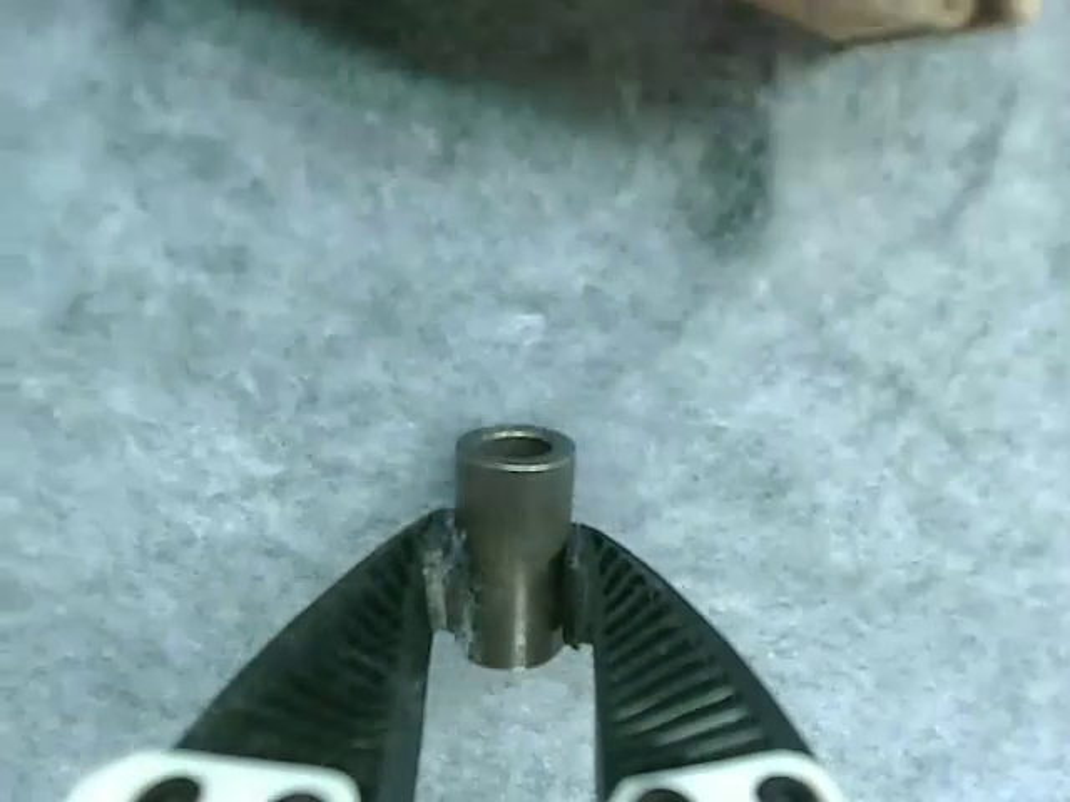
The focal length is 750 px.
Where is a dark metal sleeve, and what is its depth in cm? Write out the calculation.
Pixel: (514, 468)
Edge pixels: (515, 426), (515, 667)
Span in pixels = 667 - 426 = 241 px
Real span ≈ 3.6 cm
Depth = focal length · real span / span in pixels = 750 · 3.6 / 241 = 11.2 cm
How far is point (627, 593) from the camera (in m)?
0.104
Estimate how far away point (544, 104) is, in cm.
10.4
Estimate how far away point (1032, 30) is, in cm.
9.9
